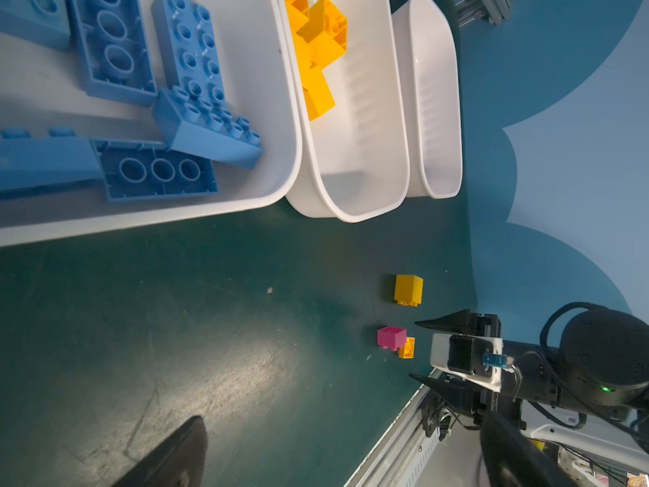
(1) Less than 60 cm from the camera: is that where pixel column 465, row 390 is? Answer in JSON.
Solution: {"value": true}
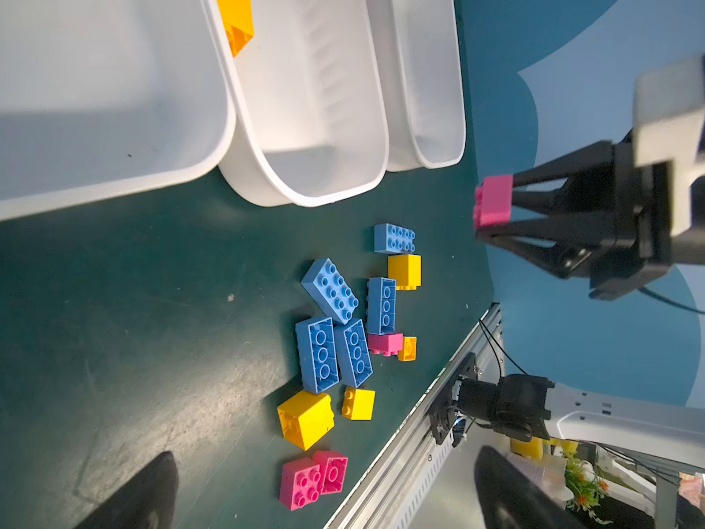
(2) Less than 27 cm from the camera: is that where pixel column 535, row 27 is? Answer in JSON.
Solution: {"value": false}
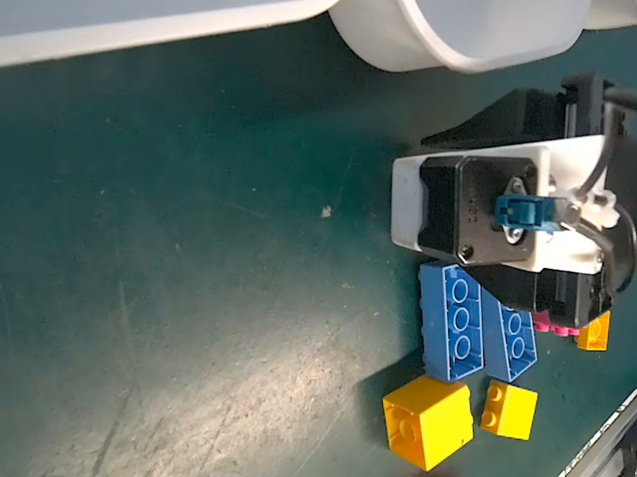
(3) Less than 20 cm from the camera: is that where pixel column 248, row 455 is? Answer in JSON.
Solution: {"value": false}
